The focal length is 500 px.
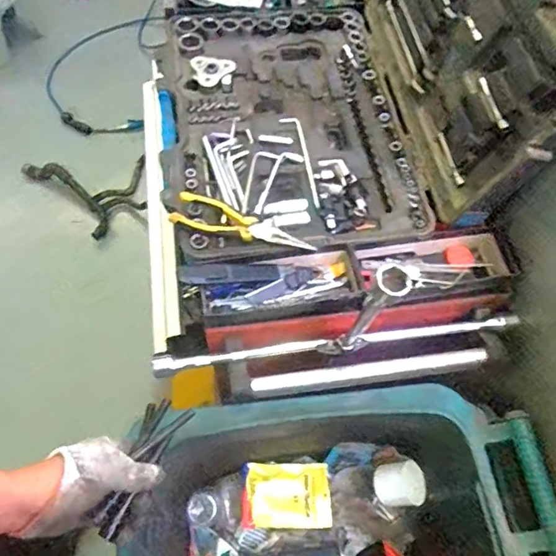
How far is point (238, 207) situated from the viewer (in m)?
0.70

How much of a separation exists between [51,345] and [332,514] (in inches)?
51.43

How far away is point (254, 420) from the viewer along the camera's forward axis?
0.64 meters

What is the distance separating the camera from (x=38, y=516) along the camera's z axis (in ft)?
1.47

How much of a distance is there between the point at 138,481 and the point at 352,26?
828mm

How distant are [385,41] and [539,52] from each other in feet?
1.11

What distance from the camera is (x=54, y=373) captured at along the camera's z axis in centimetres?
176.3

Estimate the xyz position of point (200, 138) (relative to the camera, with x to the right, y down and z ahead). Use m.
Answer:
(-0.118, -0.211, 0.748)

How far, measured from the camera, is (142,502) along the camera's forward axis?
1.660ft

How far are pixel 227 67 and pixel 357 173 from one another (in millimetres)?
283

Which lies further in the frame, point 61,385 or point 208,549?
point 61,385

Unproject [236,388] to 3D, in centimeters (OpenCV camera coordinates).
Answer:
(-5.4, 14.4, 64.2)

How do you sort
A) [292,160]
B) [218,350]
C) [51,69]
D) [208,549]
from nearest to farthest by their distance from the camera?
[218,350] < [292,160] < [208,549] < [51,69]

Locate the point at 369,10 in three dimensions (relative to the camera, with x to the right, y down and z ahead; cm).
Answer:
(16.9, -49.3, 91.3)

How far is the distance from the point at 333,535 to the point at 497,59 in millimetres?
750

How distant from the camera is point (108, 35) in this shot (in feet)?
7.34

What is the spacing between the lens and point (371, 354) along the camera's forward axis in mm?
664

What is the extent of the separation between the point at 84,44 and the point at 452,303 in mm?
2182

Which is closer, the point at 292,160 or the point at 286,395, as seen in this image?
the point at 286,395

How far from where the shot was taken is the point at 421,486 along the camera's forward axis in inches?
30.07

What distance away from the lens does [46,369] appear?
176.0 cm

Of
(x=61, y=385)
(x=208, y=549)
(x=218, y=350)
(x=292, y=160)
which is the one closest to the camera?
(x=218, y=350)

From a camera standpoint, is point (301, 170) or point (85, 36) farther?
point (85, 36)
